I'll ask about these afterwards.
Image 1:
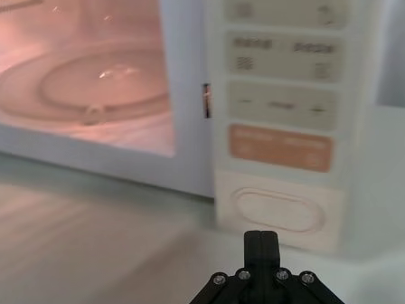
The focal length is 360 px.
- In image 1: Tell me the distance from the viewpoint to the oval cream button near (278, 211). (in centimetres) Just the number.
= 21.9
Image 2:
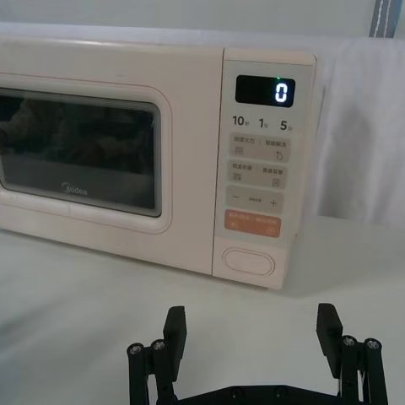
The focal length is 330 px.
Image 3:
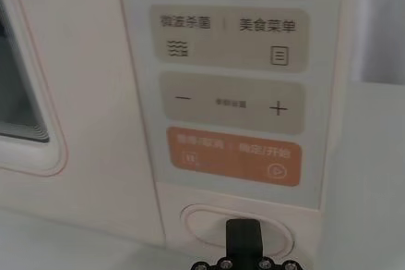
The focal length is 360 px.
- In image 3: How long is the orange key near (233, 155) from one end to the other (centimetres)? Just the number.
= 5.8
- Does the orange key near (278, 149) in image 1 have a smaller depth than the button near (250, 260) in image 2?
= yes
